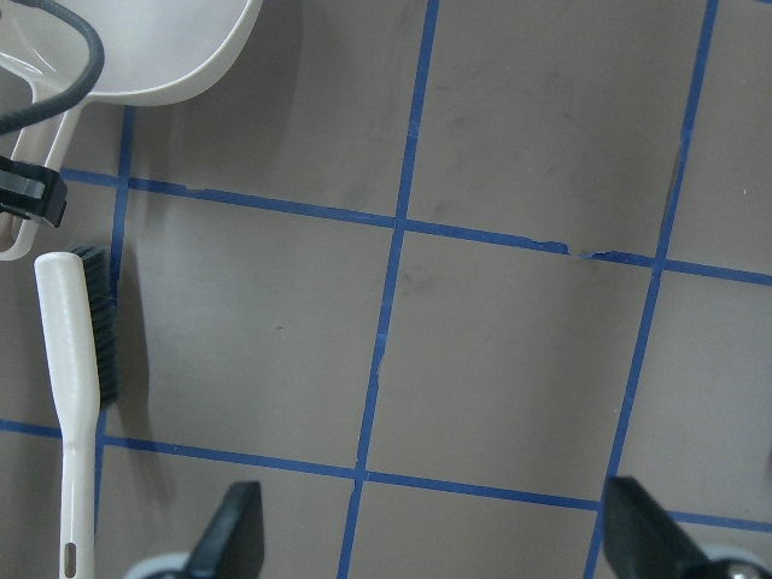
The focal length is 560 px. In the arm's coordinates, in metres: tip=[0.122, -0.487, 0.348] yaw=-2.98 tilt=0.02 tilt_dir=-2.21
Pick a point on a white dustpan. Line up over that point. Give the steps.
White dustpan: at (170, 48)
Going straight down, the gripper lands at: (398, 322)
Offset right in the picture ≈ -0.190 m
Offset up in the picture ≈ 0.239 m
Picture right, in the arm's axes = (cos(yaw), sin(yaw)) = (cos(-2.98), sin(-2.98)) = (-0.987, -0.161)
Picture up, in the arm's axes = (-sin(yaw), cos(yaw)) = (0.161, -0.987)
Move = offset right · picture right + offset up · picture up = -0.190 · (-0.987, -0.161) + 0.239 · (0.161, -0.987) = (0.226, -0.205) m
Target = tip + move = (0.122, -0.487) + (0.226, -0.205) = (0.348, -0.692) m
Length of the move = √(0.226² + (-0.205)²) = 0.305 m
Lined up to begin with (within 0.02 m)? 0.305 ≥ 0.02, so no
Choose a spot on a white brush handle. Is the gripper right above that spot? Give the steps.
White brush handle: at (63, 294)
Going straight down, the gripper lands at: (398, 322)
Offset right in the picture ≈ -0.267 m
Offset up in the picture ≈ 0.035 m
Picture right, in the arm's axes = (cos(yaw), sin(yaw)) = (cos(-2.98), sin(-2.98)) = (-0.987, -0.161)
Picture up, in the arm's axes = (-sin(yaw), cos(yaw)) = (0.161, -0.987)
Move = offset right · picture right + offset up · picture up = -0.267 · (-0.987, -0.161) + 0.035 · (0.161, -0.987) = (0.269, 0.008) m
Target = tip + move = (0.122, -0.487) + (0.269, 0.008) = (0.391, -0.479) m
Length of the move = √(0.269² + 0.008²) = 0.269 m
Lined up (within 0.02 m)? 0.269 ≥ 0.02, so no
